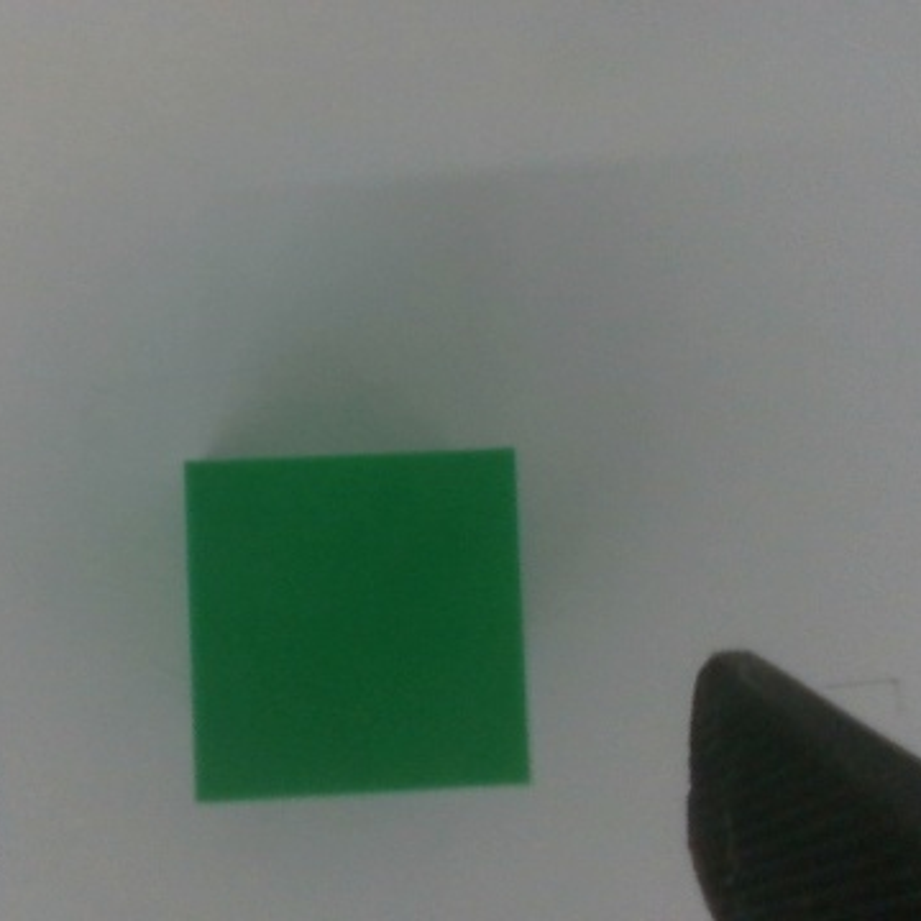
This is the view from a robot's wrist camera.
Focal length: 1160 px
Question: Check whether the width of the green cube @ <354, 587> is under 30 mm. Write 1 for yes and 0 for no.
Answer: 0

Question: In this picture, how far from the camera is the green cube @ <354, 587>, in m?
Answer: Approximately 0.170 m

